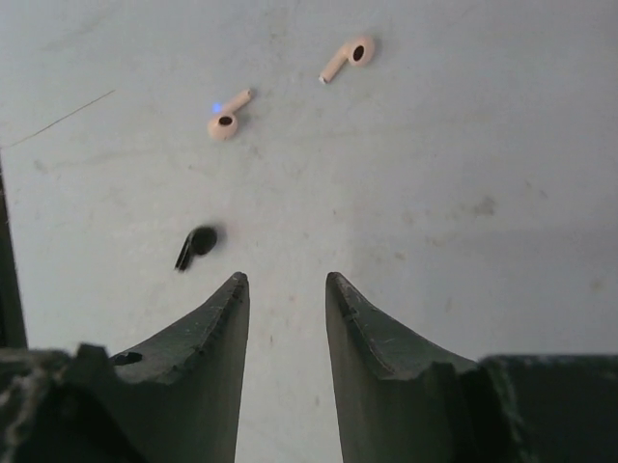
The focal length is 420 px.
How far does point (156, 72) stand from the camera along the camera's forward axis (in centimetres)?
22.3

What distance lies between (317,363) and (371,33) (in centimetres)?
18.0

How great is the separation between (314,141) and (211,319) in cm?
14.5

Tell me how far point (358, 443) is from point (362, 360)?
0.069ft

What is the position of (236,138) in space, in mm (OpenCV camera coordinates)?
(-40, -51, 224)

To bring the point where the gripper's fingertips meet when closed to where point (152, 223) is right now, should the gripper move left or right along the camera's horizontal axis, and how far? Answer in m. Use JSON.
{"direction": "left", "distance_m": 0.079}

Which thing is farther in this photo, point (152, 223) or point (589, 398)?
point (152, 223)

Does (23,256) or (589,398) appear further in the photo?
(23,256)

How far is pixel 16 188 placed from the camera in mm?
229

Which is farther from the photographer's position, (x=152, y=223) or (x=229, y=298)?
(x=152, y=223)

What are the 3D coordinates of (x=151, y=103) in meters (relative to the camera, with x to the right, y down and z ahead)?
(-0.087, -0.070, 0.224)

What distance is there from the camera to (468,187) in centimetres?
22.3

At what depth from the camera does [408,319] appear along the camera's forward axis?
22.9 cm

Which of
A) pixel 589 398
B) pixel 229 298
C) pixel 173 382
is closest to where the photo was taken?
pixel 589 398

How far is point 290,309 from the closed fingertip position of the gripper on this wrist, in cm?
8.5

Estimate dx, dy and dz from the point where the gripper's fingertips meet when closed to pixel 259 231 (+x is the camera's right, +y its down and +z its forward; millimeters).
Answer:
(-19, -18, 78)

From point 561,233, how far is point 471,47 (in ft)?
0.355

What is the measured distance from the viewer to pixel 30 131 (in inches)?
8.92

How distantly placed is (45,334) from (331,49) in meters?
0.229

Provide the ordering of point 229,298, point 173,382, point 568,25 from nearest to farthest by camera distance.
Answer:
point 173,382 → point 229,298 → point 568,25

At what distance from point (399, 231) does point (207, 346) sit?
16.0cm

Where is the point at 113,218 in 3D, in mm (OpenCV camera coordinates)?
(-111, -7, 229)

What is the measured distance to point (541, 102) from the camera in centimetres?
22.0

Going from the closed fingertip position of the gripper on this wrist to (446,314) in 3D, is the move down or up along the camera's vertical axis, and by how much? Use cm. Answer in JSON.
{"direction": "down", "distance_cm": 2.7}

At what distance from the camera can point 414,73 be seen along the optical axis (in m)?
0.220

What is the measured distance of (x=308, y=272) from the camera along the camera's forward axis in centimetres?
22.8

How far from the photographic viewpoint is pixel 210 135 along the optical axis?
224 mm
